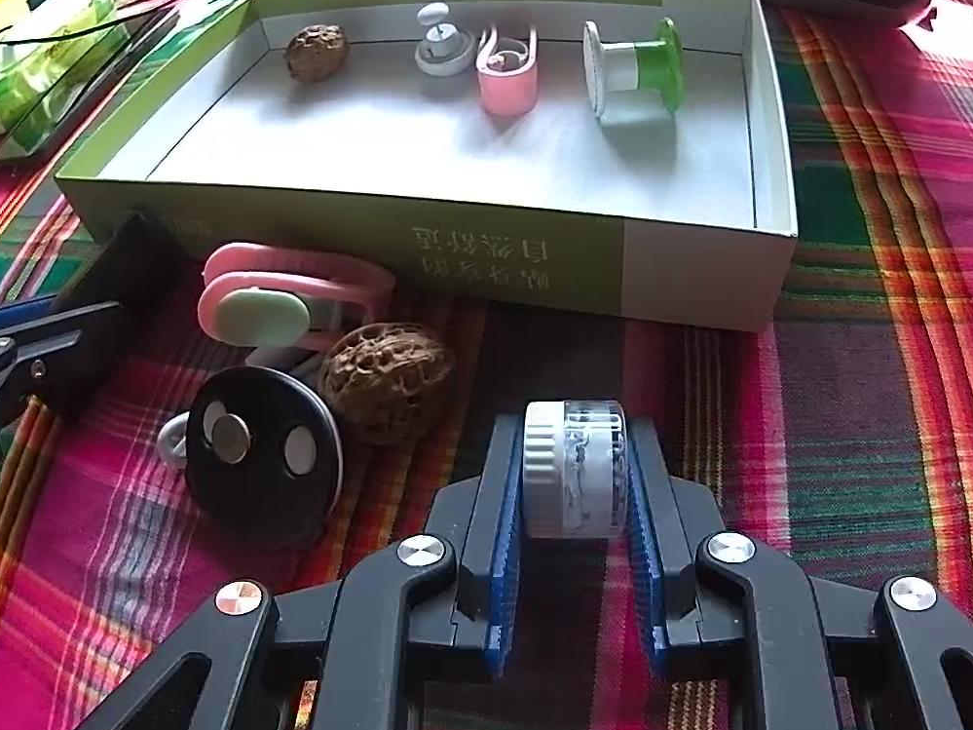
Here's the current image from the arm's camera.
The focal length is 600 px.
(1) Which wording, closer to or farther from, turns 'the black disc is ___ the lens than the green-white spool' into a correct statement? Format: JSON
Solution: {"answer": "closer to"}
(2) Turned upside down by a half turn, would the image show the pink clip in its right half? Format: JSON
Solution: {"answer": "yes"}
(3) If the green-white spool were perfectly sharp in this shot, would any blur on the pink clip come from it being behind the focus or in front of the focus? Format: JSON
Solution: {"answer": "in front of the focus"}
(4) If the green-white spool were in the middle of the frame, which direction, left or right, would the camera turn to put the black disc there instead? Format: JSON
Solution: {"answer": "left"}
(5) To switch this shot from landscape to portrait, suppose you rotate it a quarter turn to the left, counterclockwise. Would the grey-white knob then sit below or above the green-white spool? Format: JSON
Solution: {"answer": "below"}
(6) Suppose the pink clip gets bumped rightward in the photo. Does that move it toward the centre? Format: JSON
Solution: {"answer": "yes"}
